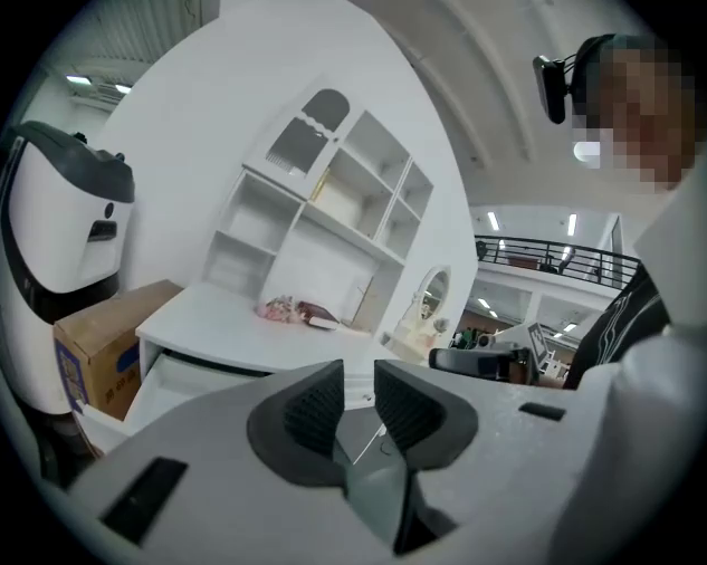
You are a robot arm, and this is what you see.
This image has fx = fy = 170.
Query: Tell me the distance from the camera to the spot at pixel <477, 187>.
Result: 4208 mm
Query: Which is more close to camera, the spot at pixel <254, 195> or the spot at pixel <374, 316>?
Result: the spot at pixel <254, 195>
Query: Where along the depth axis is the spot at pixel <229, 219>, counting from the camera?
Result: 634 mm
